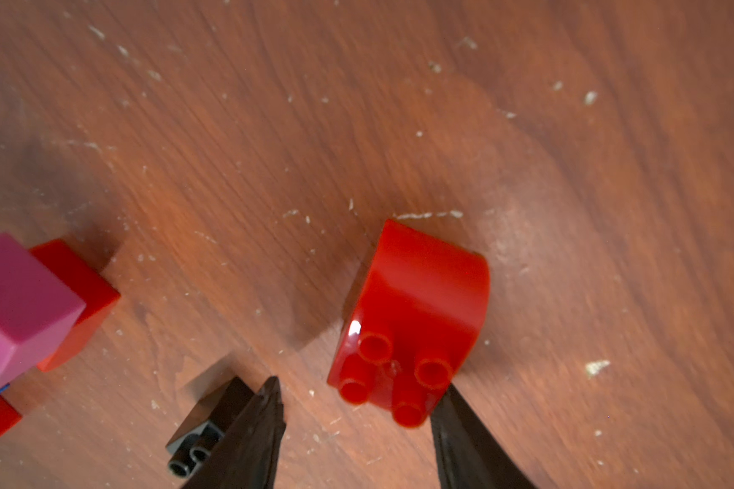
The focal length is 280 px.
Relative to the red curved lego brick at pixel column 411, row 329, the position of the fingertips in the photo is lower.
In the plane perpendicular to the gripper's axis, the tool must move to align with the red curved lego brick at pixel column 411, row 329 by 1.3cm to the right and 3.4cm up.
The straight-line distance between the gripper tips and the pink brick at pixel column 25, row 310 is 10.5cm.
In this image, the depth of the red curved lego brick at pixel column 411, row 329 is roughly 7.4cm.
